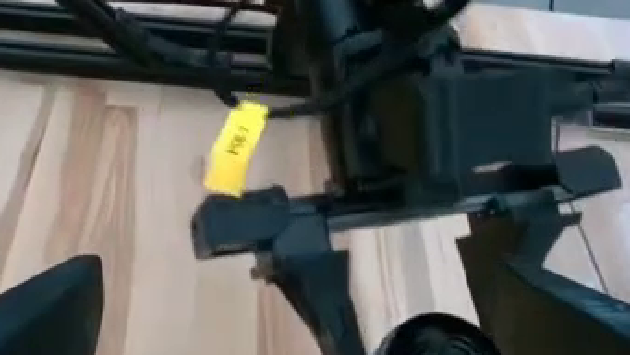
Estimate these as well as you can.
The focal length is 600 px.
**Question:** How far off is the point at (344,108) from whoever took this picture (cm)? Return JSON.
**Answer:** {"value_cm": 25.3}

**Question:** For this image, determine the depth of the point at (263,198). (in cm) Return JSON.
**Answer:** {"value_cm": 22.9}

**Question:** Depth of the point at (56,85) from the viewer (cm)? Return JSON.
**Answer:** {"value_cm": 50.8}

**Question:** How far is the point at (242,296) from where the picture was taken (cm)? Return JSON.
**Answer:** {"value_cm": 42.0}

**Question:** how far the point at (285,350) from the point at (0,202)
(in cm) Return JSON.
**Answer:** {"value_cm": 23.6}

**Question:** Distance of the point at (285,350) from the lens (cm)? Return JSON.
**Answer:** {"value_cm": 40.2}

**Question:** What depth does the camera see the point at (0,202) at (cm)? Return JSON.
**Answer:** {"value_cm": 42.3}

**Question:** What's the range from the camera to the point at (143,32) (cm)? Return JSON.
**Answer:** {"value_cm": 50.4}

